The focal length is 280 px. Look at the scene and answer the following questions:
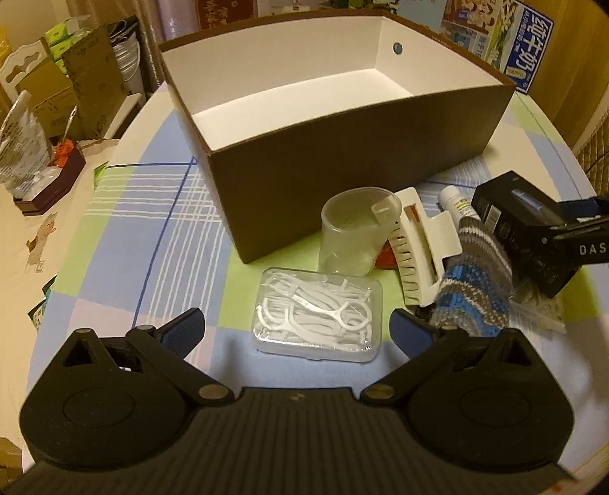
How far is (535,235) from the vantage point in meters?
0.180

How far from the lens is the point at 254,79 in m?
0.342

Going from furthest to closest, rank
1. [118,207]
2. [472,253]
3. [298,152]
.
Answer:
1. [118,207]
2. [472,253]
3. [298,152]

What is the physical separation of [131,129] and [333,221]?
34.1 centimetres

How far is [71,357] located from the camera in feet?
0.209

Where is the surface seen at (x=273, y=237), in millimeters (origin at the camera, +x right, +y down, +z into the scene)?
(-19, -3, 218)

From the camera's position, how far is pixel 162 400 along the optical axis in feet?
0.172

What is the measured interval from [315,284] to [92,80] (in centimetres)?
114.1

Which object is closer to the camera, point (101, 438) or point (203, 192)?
point (101, 438)

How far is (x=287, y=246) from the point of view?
0.240 metres

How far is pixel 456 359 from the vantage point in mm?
75

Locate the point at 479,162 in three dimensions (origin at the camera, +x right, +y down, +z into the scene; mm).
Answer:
(238, -104, 305)

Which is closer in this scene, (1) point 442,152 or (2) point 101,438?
(2) point 101,438

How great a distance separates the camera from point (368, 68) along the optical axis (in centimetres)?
41.2

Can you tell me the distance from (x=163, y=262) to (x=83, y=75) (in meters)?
0.986

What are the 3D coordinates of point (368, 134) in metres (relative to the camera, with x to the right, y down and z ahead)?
(0.047, -0.070, 0.173)

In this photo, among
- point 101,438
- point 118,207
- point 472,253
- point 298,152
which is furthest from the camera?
point 118,207

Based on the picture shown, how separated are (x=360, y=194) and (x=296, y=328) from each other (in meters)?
0.097

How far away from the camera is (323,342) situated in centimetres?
17.5

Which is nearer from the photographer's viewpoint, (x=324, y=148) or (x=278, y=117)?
(x=324, y=148)

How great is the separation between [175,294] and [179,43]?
0.913ft

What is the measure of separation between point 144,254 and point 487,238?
11.79 inches

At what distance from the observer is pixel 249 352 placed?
7.54 inches
